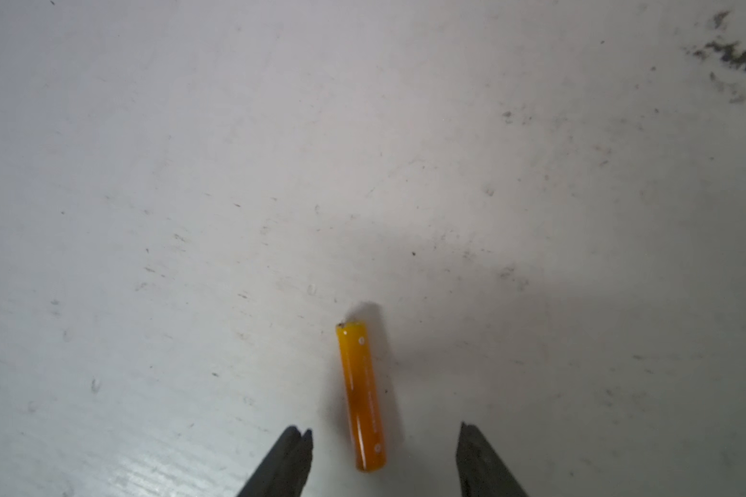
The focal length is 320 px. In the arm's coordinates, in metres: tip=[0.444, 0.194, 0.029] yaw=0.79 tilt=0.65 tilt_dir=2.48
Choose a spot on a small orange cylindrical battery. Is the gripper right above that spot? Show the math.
Small orange cylindrical battery: at (365, 423)
Where the gripper would land: (381, 431)
Offset right in the picture ~ -0.006 m
Offset up in the picture ~ 0.003 m
Picture right, in the arm's axes = (cos(yaw), sin(yaw)) = (cos(0.79), sin(0.79)) = (0.704, 0.710)
Picture up, in the arm's axes = (-sin(yaw), cos(yaw)) = (-0.710, 0.704)
Move = offset right * picture right + offset up * picture up = -0.006 * (0.704, 0.710) + 0.003 * (-0.710, 0.704) = (-0.006, -0.002) m
Goal = tip + move = (0.444, 0.194) + (-0.006, -0.002) = (0.438, 0.192) m
Length of the move = sqrt((-0.006)**2 + (-0.002)**2) = 0.006 m
Lined up (within 0.02 m)? 0.006 < 0.02, so yes
